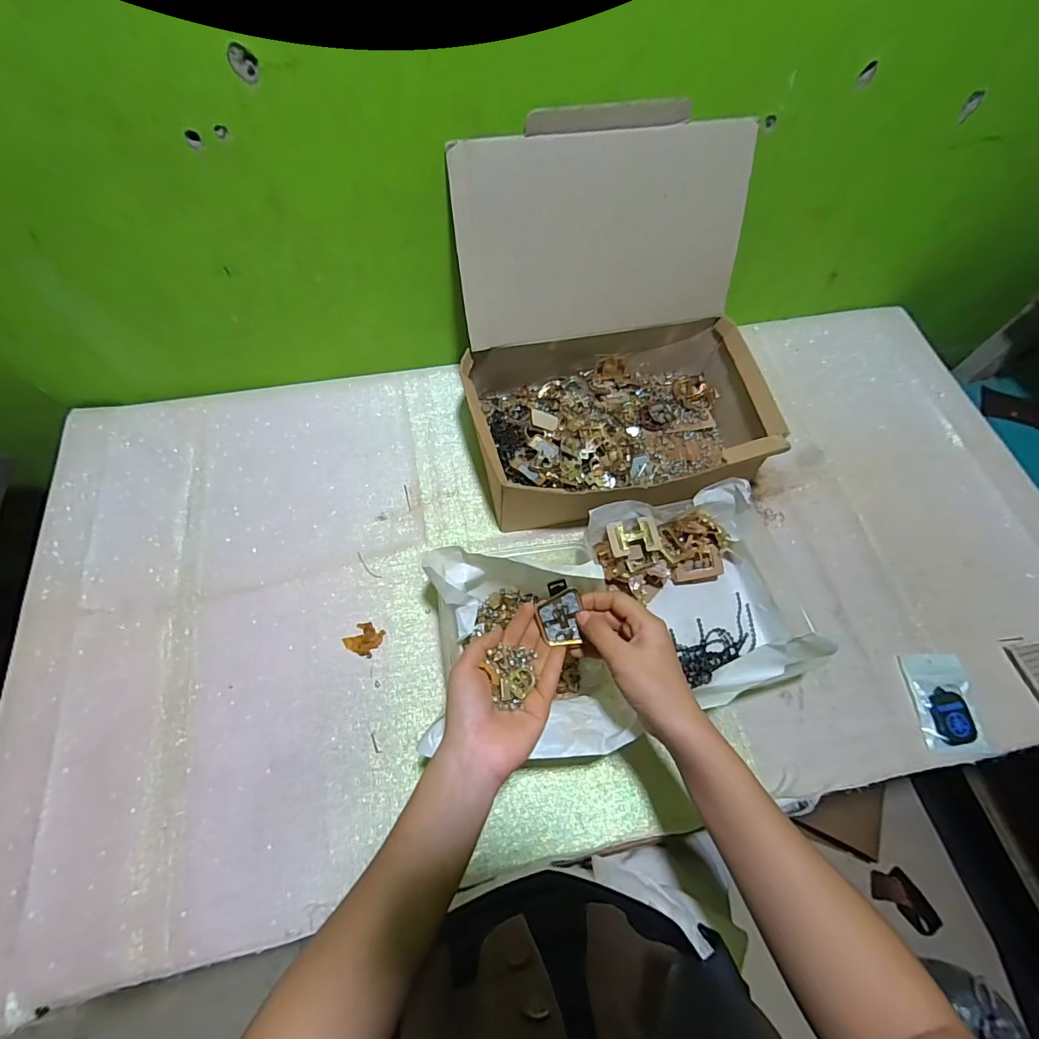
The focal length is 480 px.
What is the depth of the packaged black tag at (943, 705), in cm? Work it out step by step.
Opposite edges: (926, 654), (963, 757)
Real span: about 11.5 cm
Span in the image = sqrt((963 - 926)^2 + (757 - 654)^2) = 109 px
Distance from the camera = focal length * real span / span in the image = 480 * 11.5 / 109 = 50.6 cm
